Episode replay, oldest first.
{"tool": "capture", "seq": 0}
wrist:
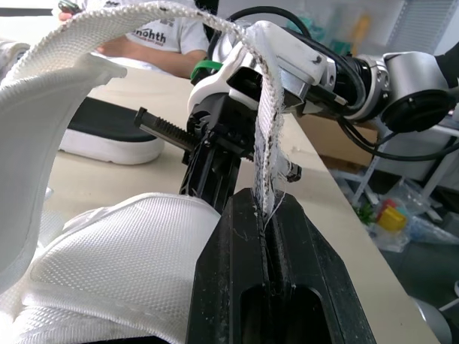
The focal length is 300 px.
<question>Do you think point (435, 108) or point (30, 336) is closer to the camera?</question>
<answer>Point (30, 336) is closer.</answer>
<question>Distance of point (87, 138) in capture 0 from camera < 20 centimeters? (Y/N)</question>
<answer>N</answer>
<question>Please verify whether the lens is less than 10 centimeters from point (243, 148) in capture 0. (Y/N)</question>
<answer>N</answer>
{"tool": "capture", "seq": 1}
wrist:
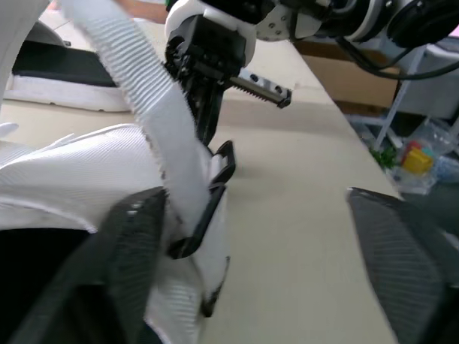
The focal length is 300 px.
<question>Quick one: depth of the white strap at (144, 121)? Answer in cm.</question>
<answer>Around 7.1 centimeters.</answer>
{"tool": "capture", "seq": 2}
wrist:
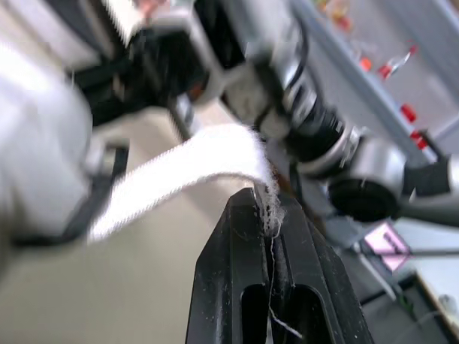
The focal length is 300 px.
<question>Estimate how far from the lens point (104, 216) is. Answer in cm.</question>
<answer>Around 7.1 centimeters.</answer>
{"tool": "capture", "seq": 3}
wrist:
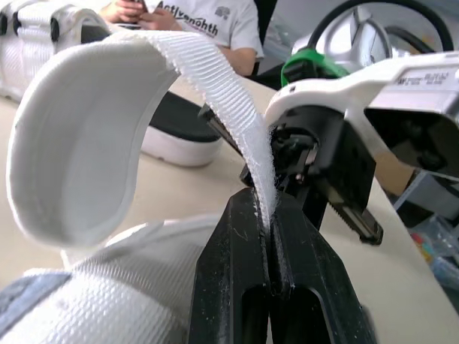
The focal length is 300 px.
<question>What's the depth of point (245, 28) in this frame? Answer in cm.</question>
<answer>Roughly 103.9 centimeters.</answer>
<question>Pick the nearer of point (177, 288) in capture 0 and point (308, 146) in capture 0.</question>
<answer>That's point (177, 288) in capture 0.</answer>
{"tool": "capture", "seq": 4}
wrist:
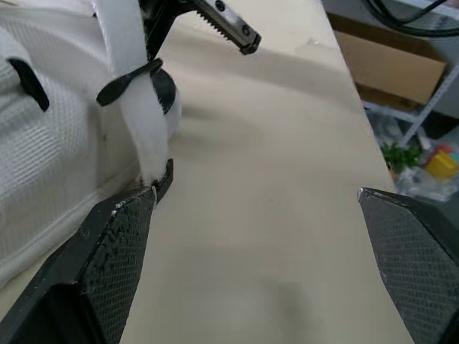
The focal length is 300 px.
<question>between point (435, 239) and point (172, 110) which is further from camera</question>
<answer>Point (172, 110) is more distant.</answer>
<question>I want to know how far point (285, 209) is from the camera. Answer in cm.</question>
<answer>15.2 centimeters from the camera.</answer>
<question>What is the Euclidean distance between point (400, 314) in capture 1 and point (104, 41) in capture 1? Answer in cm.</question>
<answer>Looks like 9.5 centimeters.</answer>
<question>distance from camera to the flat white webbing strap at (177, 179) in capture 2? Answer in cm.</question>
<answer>7.0 centimeters.</answer>
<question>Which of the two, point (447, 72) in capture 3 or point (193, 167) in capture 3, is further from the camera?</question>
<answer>Point (193, 167) in capture 3 is the more distant one.</answer>
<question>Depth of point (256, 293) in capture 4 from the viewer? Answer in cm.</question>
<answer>About 11.8 centimeters from the camera.</answer>
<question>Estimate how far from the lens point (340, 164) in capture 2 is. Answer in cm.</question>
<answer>It's roughly 26.2 centimeters from the lens.</answer>
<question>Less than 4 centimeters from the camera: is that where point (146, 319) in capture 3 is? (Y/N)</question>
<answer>N</answer>
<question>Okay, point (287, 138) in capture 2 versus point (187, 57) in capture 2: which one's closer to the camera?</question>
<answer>Point (187, 57) in capture 2 sits closer.</answer>
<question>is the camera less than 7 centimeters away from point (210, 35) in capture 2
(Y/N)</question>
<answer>N</answer>
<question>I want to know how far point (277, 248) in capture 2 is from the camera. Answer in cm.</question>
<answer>It's roughly 6.8 centimeters from the lens.</answer>
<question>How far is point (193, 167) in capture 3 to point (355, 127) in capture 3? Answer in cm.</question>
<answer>approx 14.1 centimeters</answer>
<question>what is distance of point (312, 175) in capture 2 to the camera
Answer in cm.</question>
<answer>That's 27.6 centimeters.</answer>
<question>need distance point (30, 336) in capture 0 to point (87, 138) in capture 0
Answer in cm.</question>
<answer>My estimate is 21.2 centimeters.</answer>
